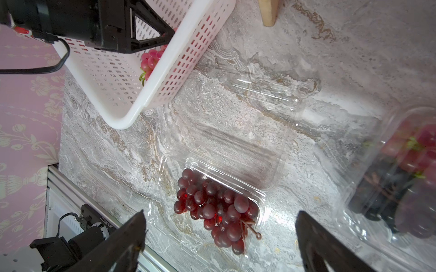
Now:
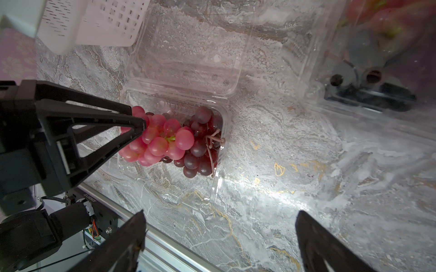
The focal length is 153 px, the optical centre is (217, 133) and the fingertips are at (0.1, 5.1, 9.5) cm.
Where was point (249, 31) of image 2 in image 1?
[285, 122]
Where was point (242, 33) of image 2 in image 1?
[278, 122]
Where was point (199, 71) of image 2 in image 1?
[233, 141]
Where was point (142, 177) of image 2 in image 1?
[163, 217]
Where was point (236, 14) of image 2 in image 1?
[275, 104]
